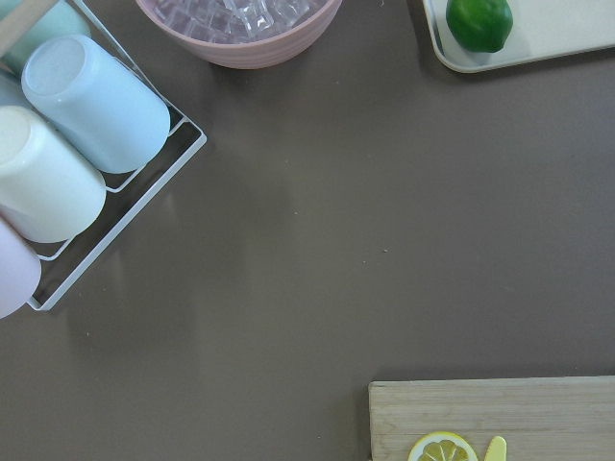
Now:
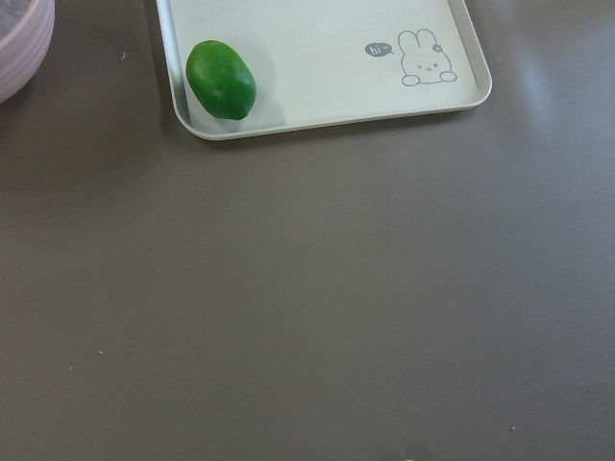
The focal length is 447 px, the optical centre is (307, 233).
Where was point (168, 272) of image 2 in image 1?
[433, 187]
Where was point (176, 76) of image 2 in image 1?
[431, 15]
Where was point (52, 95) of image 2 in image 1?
[329, 41]
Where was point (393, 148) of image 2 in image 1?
out of view
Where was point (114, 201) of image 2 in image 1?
[386, 128]
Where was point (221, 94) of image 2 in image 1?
[482, 28]
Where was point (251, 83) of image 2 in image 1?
[510, 16]
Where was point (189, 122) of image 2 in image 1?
[445, 57]
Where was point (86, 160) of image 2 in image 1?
[361, 95]
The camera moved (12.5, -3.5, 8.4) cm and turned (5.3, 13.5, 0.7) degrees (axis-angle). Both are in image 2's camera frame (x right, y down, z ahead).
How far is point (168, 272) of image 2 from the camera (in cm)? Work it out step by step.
Same point in image 1: (433, 187)
Lens distortion: small
Without the rotation = (433, 187) rotated by (-5.3, -13.5, -0.7) degrees = (324, 229)
Shift in x = 324 − 168 = 156 px
Pixels from centre = 324 − 307 = 17 px
Depth = (focal length × move right − pixels from centre × move ahead) ÷ shift = (447 × 12.5 − 17 × 8.4) ÷ 156 = (5587.5 − 142.8) ÷ 156 = 5444.7 ÷ 156 = 34.9 cm
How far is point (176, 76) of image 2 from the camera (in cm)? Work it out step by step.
Same point in image 1: (431, 15)
Lens distortion: small
Without the rotation = (431, 15) rotated by (-5.3, -13.5, -0.7) degrees = (318, 70)
Shift in x = 318 − 176 = 142 px
Pixels from centre = 318 − 307 = 11 px
Depth = (focal length × move right − pixels from centre × move ahead) ÷ shift = (447 × 12.5 − 11 × 8.4) ÷ 142 = (5587.5 − 92.4) ÷ 142 = 5495.1 ÷ 142 = 38.7 cm
